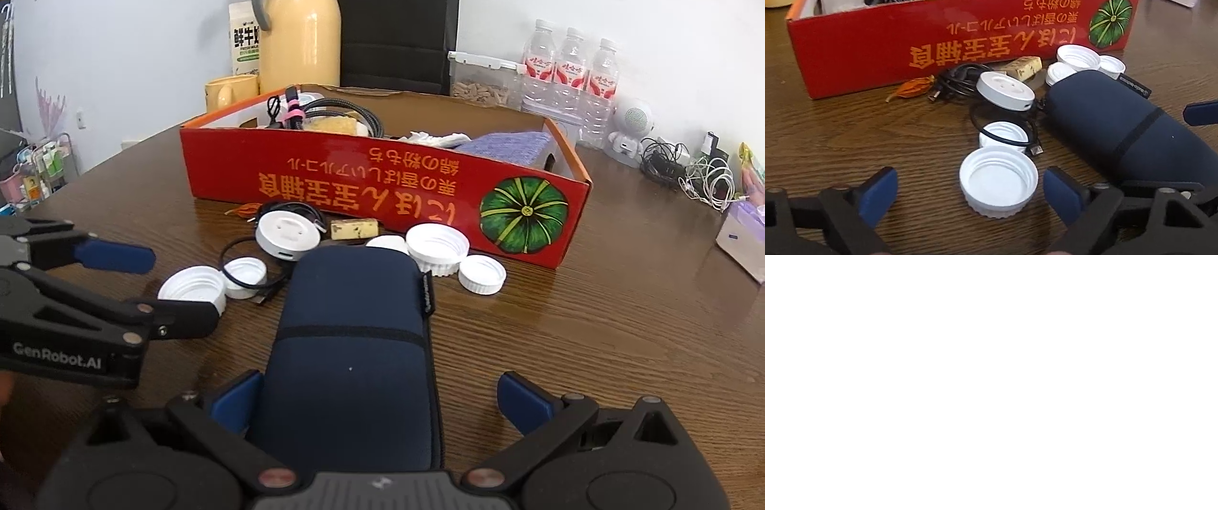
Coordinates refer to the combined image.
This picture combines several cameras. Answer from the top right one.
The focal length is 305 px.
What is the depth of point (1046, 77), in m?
0.24
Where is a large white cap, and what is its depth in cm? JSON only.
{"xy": [998, 180], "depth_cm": 15.9}
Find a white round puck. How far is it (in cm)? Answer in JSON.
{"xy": [1005, 90], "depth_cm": 20.2}
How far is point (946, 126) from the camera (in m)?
0.21
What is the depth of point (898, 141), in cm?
19.6
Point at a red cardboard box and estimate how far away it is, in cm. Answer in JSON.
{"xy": [956, 52], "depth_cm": 24.3}
